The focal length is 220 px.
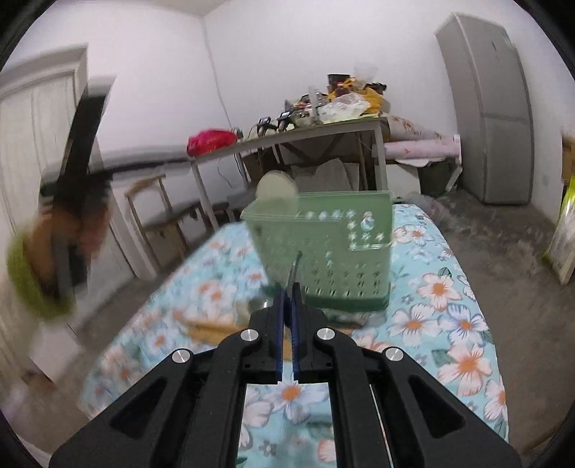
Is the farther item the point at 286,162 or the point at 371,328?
the point at 286,162

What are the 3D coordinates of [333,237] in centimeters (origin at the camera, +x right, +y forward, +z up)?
(5.0, 22.6, 0.1)

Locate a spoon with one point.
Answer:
(295, 268)

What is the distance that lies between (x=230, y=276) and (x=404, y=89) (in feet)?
7.371

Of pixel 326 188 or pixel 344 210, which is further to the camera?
pixel 326 188

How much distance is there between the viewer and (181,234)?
178.3 cm

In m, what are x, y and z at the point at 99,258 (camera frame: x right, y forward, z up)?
(-1.471, 1.293, -0.161)

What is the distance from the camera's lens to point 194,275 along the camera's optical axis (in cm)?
44.2

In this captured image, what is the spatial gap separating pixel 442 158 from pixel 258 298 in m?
1.934

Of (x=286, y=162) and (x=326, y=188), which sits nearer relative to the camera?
(x=326, y=188)

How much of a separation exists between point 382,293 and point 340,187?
137.7 cm

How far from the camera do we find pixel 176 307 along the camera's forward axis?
336 millimetres

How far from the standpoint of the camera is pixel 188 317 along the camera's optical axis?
0.314 m

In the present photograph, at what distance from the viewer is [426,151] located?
1470 mm

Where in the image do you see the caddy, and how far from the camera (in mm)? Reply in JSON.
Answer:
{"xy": [323, 248], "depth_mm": 240}

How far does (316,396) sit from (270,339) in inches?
6.56

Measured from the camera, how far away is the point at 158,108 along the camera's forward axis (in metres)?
1.491

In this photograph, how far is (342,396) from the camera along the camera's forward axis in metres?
0.046

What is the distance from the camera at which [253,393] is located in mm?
195
